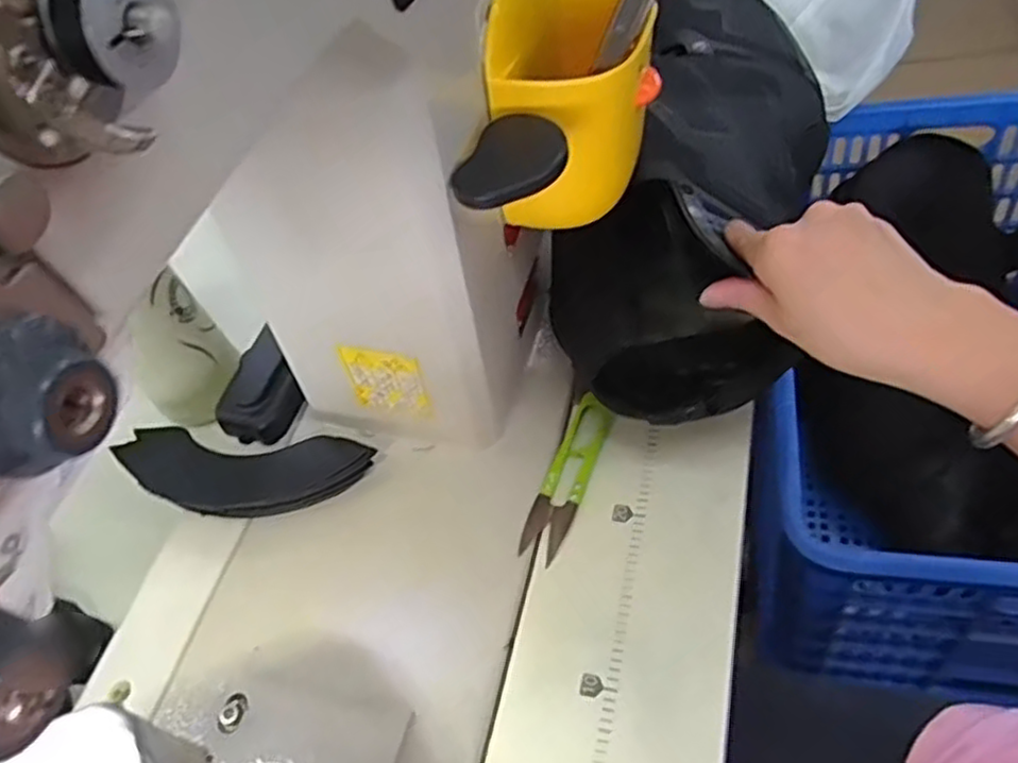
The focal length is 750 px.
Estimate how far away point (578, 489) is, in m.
0.458
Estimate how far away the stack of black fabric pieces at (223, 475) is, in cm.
48.3
